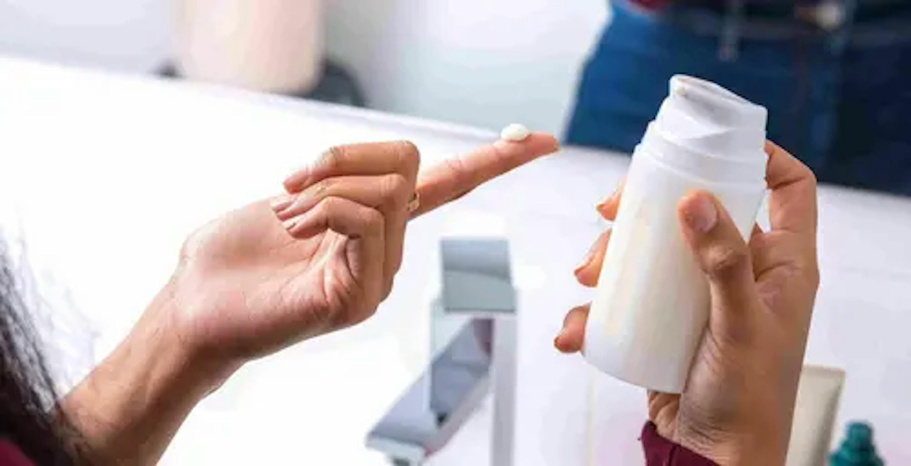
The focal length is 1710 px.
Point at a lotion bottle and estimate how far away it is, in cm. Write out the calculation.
Location: (654, 242)
Opposite edges: (624, 379), (720, 86)
Size in pixels = √((720 − 624)² + (379 − 86)²) = 308 px
Physical size ≈ 14.0 cm
Distance from the camera = focal length × physical size / size in pixels = 1710 × 14.0 / 308 = 77.7 cm
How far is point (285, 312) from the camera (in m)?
0.848
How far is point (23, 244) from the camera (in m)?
1.126
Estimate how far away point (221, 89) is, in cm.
112.9
